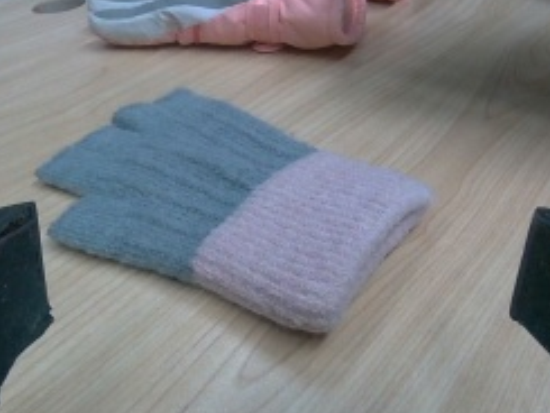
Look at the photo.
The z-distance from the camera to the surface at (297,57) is 13 inches.
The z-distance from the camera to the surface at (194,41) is 13 inches.
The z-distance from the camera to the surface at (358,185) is 7 inches.
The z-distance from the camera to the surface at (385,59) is 12 inches.
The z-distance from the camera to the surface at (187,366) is 6 inches.
